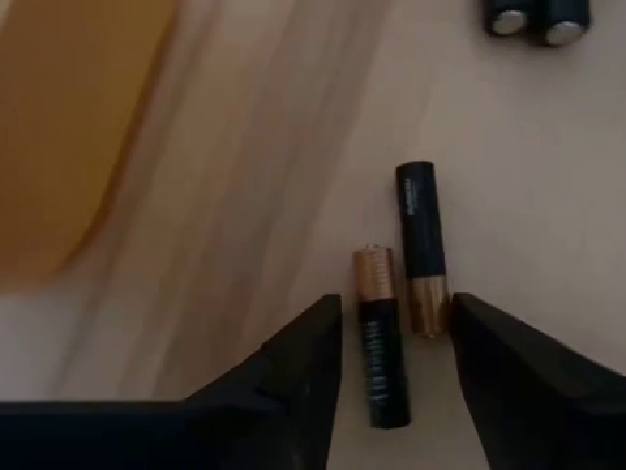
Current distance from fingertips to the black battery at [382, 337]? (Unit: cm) about 0.9 centimeters
